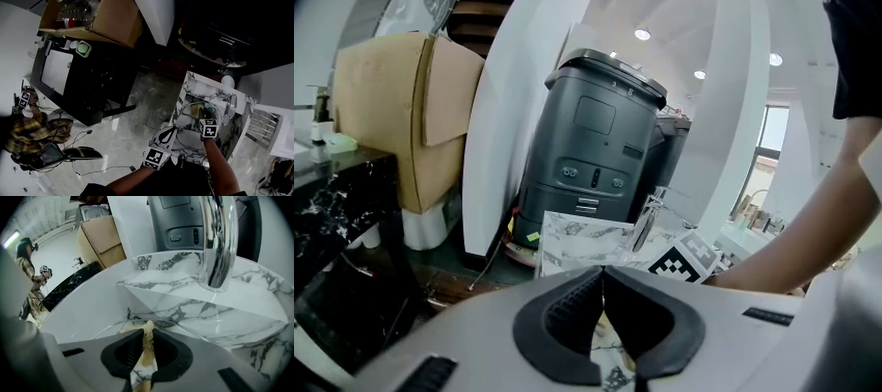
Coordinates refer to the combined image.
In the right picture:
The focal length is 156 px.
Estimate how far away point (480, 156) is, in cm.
45.1
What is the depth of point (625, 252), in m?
0.355
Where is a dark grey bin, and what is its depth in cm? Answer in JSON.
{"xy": [595, 151], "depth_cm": 64.1}
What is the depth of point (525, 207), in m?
0.668
